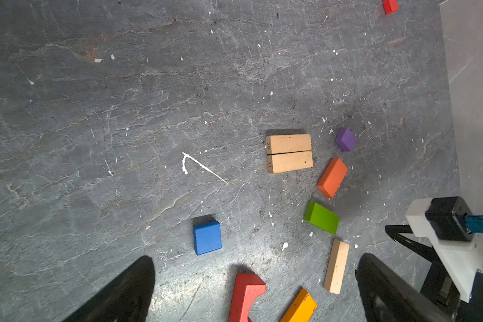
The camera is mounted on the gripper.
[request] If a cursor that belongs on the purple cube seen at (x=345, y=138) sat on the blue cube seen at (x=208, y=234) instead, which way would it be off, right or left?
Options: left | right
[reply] left
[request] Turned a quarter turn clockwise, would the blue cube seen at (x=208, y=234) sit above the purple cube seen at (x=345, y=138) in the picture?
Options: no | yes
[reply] yes
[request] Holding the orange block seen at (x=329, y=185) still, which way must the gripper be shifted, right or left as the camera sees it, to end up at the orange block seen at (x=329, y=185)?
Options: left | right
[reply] right
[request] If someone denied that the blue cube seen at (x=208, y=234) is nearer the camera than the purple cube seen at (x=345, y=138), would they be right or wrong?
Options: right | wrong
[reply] wrong
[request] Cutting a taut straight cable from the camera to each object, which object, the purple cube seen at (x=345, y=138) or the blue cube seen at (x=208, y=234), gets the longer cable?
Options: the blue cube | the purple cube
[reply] the purple cube
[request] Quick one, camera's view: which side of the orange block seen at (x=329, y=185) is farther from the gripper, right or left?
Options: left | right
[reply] right
